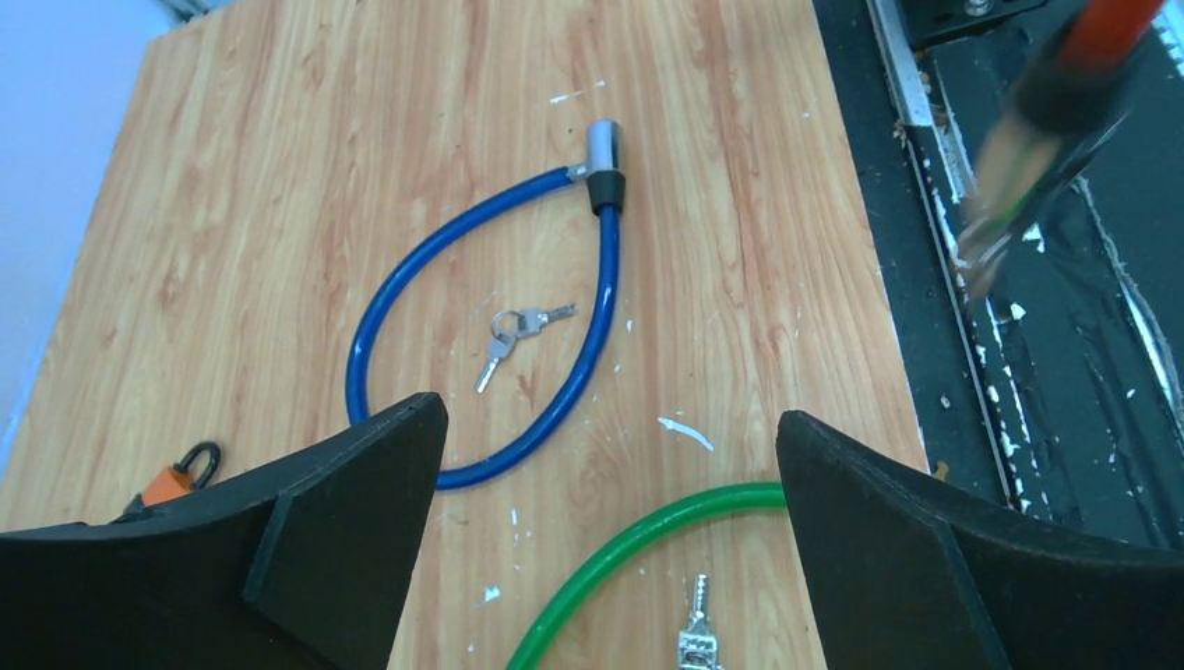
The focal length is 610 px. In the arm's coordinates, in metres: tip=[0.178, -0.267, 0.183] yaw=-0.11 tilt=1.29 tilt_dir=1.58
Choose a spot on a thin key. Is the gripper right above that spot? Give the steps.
Thin key: at (503, 341)
Where the gripper would land: (731, 503)
Offset right in the picture ≈ -0.136 m
Offset up in the picture ≈ 0.104 m
Picture right, in the arm's axes = (cos(yaw), sin(yaw)) = (cos(-0.11), sin(-0.11)) = (0.994, -0.110)
Picture up, in the arm's axes = (-sin(yaw), cos(yaw)) = (0.110, 0.994)
Move = offset right × picture right + offset up × picture up = -0.136 × (0.994, -0.110) + 0.104 × (0.110, 0.994) = (-0.124, 0.118) m
Target = tip + move = (0.178, -0.267) + (-0.124, 0.118) = (0.054, -0.149) m
Length of the move = √((-0.124)² + 0.118²) = 0.171 m
Lined up (within 0.02 m)? 0.171 ≥ 0.02, so no
